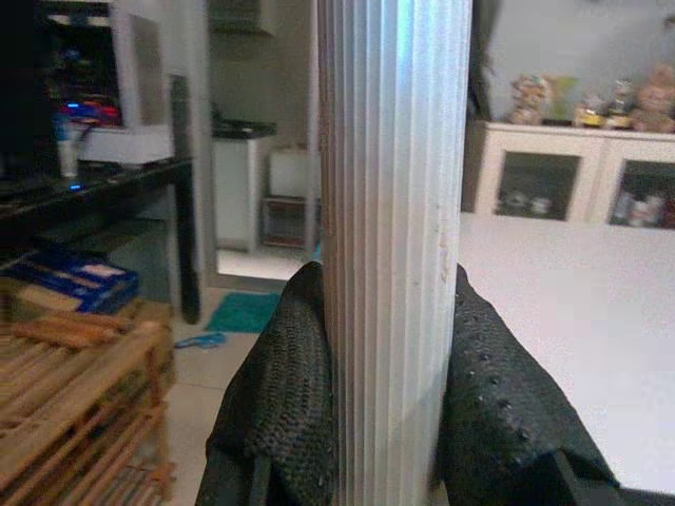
Input: Along the viewing direction, how far away is the spot at column 643, row 213, in inches? No need to be exact.
Output: 54 inches
Input: What's the z-distance of the spot at column 386, row 77 from the camera, in inches? No need to be exact.
Output: 2 inches
